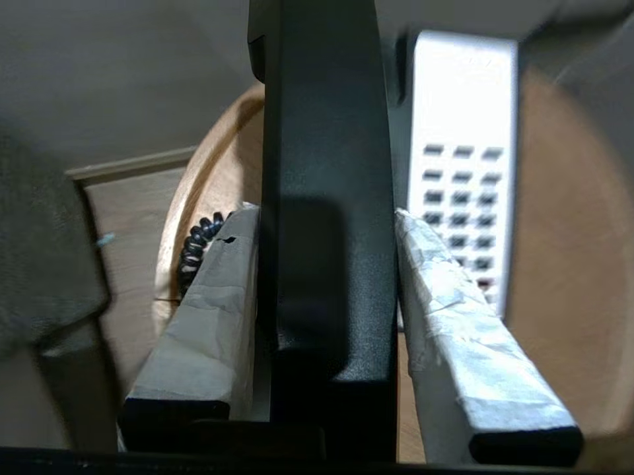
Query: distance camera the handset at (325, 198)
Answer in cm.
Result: approximately 10.2 cm
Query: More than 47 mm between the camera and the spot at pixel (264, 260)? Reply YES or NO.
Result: YES
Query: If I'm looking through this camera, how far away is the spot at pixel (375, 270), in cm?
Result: approximately 9.9 cm
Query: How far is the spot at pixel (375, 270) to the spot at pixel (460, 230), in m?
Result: approximately 0.230 m
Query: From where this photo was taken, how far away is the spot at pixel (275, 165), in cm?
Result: approximately 10.4 cm
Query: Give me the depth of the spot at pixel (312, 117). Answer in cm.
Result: approximately 10.9 cm
